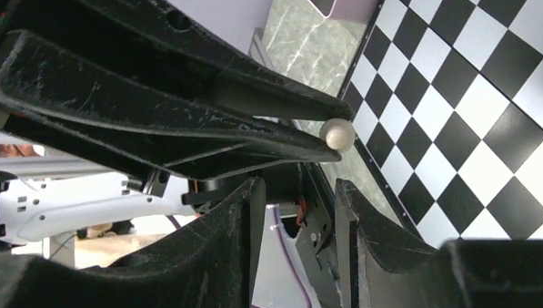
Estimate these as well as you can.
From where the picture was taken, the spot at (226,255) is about 3in away.
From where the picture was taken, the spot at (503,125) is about 9in away.
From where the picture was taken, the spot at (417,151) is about 12in away.
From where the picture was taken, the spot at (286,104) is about 7in away.
